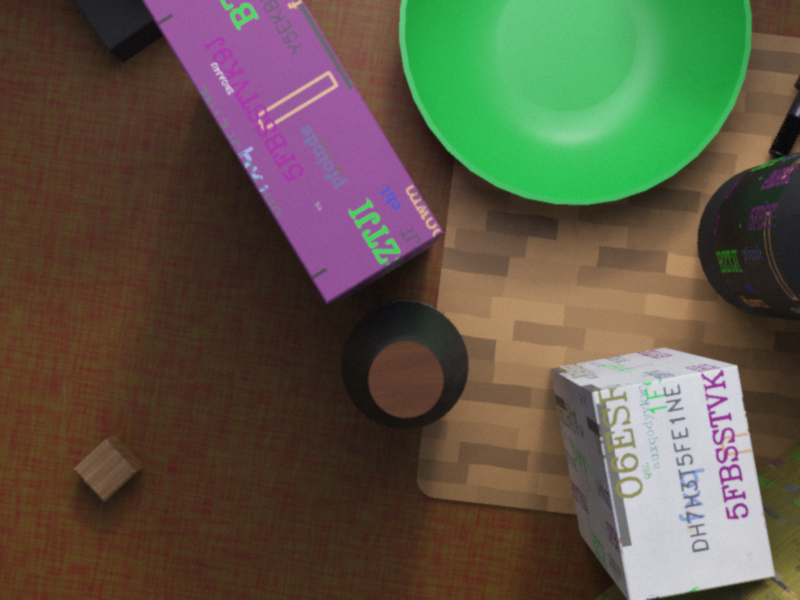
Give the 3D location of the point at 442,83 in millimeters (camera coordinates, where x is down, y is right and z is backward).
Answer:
(-121, 24, -735)

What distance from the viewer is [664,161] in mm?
723

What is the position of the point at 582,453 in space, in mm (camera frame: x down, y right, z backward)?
(78, 93, -674)

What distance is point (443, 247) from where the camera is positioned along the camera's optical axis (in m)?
0.760

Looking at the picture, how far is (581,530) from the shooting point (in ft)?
2.456

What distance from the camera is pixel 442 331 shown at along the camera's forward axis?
0.602 metres

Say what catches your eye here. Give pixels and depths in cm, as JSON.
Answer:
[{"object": "box", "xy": [663, 471], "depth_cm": 59.3}]

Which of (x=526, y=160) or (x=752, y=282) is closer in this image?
(x=752, y=282)

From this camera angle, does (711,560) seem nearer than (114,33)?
Yes

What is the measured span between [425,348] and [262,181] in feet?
0.322

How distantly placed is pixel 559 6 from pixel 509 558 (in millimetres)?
318

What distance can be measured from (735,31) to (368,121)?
272 millimetres

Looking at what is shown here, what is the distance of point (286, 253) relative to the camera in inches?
29.90

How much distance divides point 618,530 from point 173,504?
0.932 feet

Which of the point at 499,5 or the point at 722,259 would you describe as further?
the point at 499,5

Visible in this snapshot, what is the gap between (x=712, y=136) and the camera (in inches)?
28.07

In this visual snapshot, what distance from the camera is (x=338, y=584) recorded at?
76.2cm

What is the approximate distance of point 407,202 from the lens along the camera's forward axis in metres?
0.547
